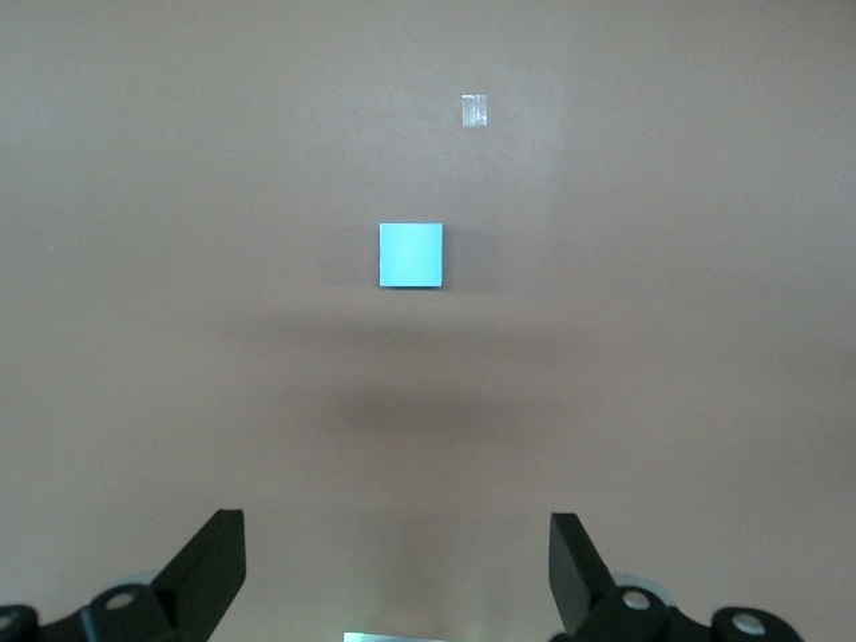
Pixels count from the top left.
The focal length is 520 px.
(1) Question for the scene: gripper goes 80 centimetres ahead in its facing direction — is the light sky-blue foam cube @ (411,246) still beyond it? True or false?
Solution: false
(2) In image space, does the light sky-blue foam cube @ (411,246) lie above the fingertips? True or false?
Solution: true
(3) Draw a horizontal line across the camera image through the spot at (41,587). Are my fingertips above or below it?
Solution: above
